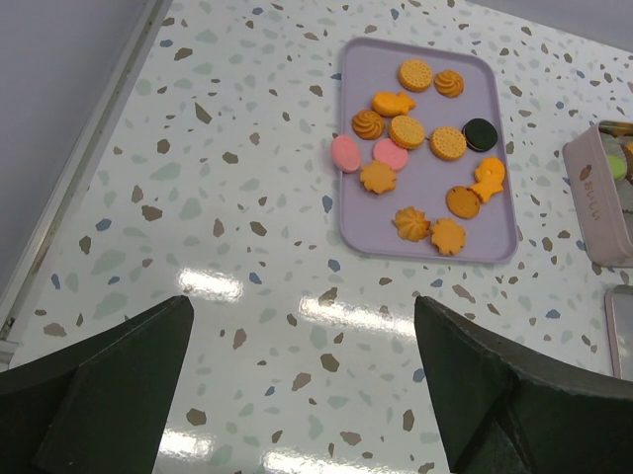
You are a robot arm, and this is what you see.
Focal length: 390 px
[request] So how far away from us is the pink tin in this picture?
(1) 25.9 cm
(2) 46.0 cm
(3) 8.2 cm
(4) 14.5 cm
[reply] 2
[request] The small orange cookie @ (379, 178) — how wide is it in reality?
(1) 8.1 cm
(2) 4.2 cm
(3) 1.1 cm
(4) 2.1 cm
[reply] 2
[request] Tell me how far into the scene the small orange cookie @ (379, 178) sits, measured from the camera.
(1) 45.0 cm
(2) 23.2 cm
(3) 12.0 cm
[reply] 1
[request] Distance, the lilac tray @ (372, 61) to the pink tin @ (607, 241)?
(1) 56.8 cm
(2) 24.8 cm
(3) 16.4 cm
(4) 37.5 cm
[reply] 4
